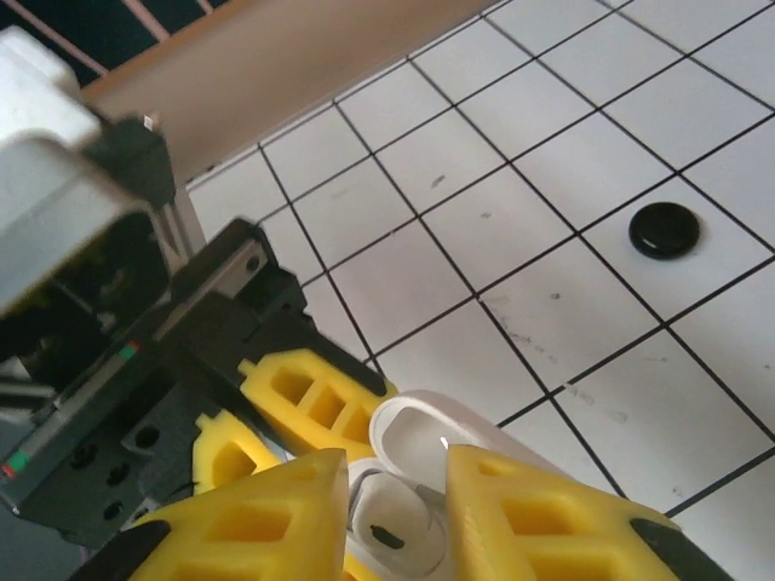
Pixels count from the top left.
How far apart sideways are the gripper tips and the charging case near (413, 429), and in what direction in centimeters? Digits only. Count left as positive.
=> -0.4
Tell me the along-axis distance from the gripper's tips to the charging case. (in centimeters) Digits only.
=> 1.6
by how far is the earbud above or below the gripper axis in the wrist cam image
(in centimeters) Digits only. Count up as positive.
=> -2.0
